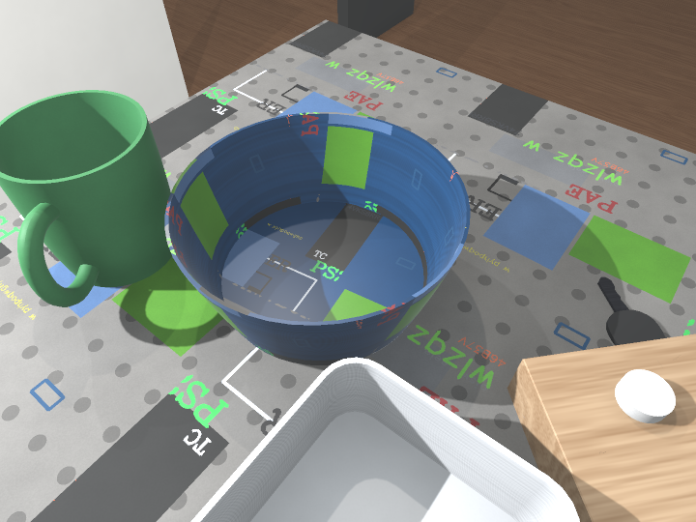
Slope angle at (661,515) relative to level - 0°
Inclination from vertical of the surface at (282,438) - 0°
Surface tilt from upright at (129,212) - 1°
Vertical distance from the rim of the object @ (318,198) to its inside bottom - 2.3 inches
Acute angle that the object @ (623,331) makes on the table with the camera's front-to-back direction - 8°
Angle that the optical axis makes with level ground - 50°
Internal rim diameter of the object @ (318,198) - 5.7 inches
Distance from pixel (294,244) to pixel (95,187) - 4.5 inches
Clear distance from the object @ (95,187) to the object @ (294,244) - 0.6 inches
